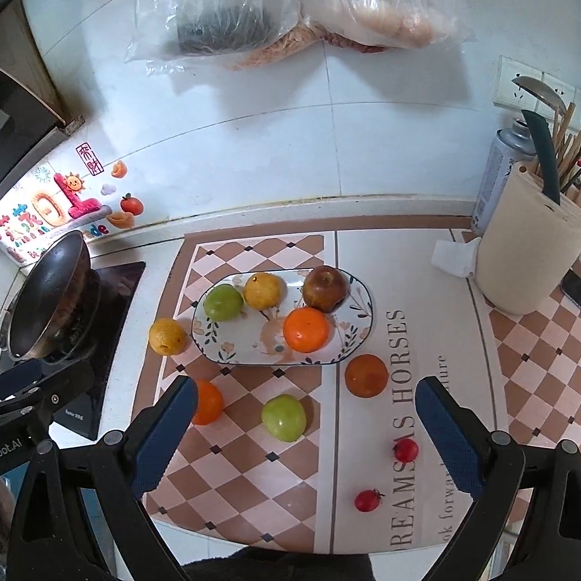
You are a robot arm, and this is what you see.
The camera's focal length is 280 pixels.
Prompt: Toward which side of the frame must the brown fruit seen at x=326, y=285 be moved to get to the lemon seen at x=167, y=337? Pick left or right.
A) right
B) left
Response: B)

Prompt: Compared with the lemon, which side is the orange seen at x=306, y=328 on in the image, left or right?
A) right
B) left
Response: A)

Prompt: To move the lemon seen at x=167, y=337 onto the spot where the green apple seen at x=283, y=414 is, which way and how far in camera left/right, up/down and forward/back?
A) left by 188 mm / up by 81 mm / back by 78 mm
B) right by 188 mm / down by 81 mm / back by 78 mm
C) left by 188 mm / down by 81 mm / back by 78 mm
D) right by 188 mm / up by 81 mm / back by 78 mm
Response: B)

